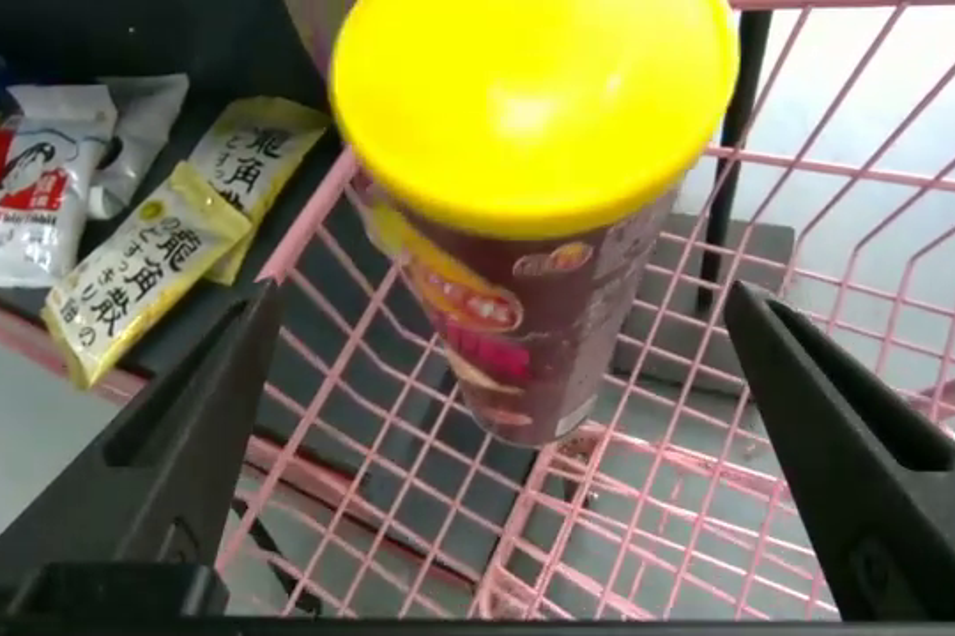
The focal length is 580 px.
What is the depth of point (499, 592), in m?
0.672
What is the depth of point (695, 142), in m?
0.088
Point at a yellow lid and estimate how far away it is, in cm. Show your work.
Location: (531, 108)
Opposite edges: (338, 119), (718, 119)
Apparent size = 718 - 338 = 380 px
Actual size ~ 6.1 cm
Distance from the camera = focal length * actual size / apparent size = 580 * 6.1 / 380 = 9.3 cm
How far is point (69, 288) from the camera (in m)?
0.517
